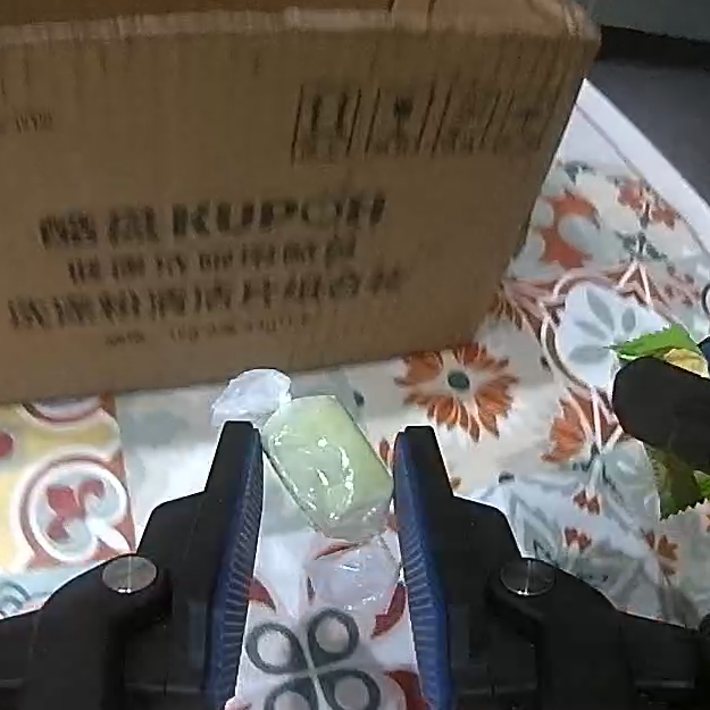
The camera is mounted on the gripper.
Suppose the length of the pale green candy at column 319, row 452 minus the length of the cardboard box at column 136, row 134 came out below zero. Must something have gone wrong? Format: JSON
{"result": "no"}

Is the cardboard box at column 136, row 134 closest to the right or left edge of the photo? Format: JSON
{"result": "left"}

Which side of the frame, left or right, holds the cardboard box at column 136, row 134? Format: JSON
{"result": "left"}

